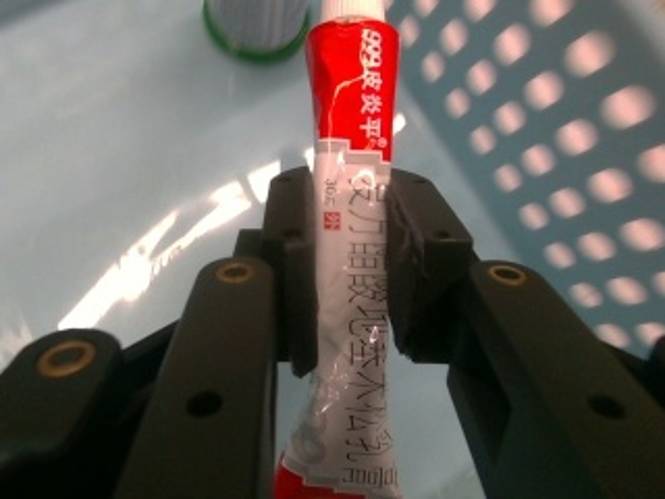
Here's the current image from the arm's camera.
Prompt: What's the depth of the spot at (659, 308) in this frame in meters? Reply in plain English.
Response: Around 0.125m.

Prompt: I'm checking: the red-and-white tube at (348, 134) further than 0.04m from the camera? (Y/N)
Response: Y

Prompt: Check which of the light blue basket at (603, 125) and the spot at (424, 127) is farther from the camera. Reply in plain English.
Response: It would be the spot at (424, 127).

Prompt: Please tell me the depth of the spot at (198, 156) as seen from the camera. Measure in meters. Reply in plain English.
Response: 0.157m from the camera.

Prompt: Relative to the spot at (406, 225), how far back does the spot at (456, 435) sit in meters? Reply in plain English.
Response: by 0.065m

Prompt: Distance of the spot at (375, 92) from the lens in meters? Reply in plain English.
Response: 0.088m.

Prompt: I'd like to know the distance between the spot at (406, 225) and the red-and-white tube at (348, 134). Measure in meters. Reply in plain English.
Response: 0.021m or so.

Prompt: Any idea how far the light blue basket at (603, 125) is from the spot at (424, 127) in meters? Reply in plain English.
Response: Looks like 0.069m.

